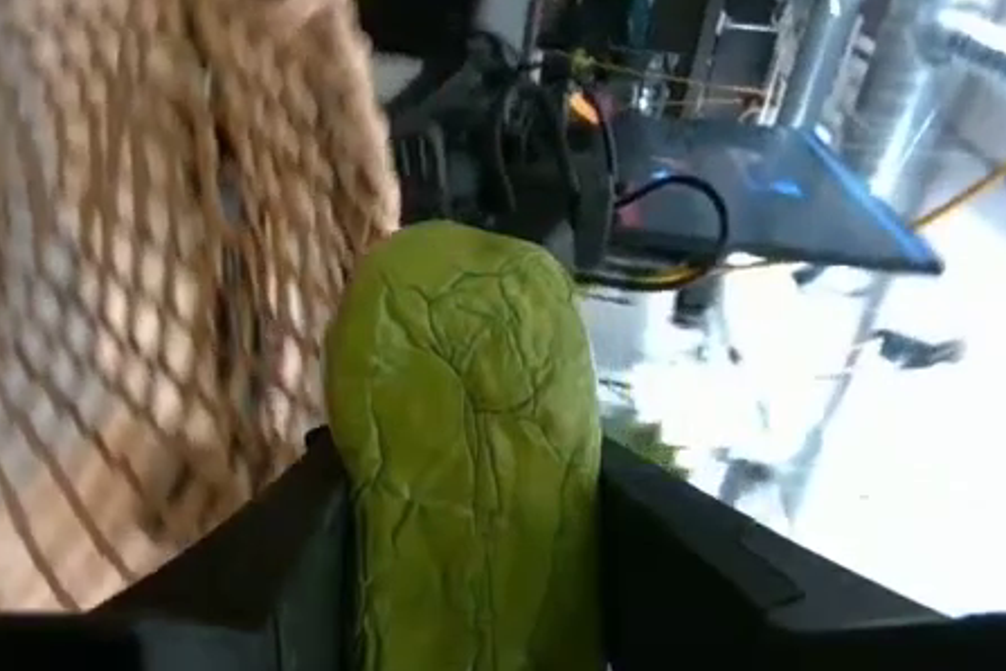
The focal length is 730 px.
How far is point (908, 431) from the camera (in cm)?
378.7
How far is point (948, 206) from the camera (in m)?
3.733
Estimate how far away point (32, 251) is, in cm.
36.1
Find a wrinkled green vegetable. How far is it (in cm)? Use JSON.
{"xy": [462, 372], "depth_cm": 9.0}
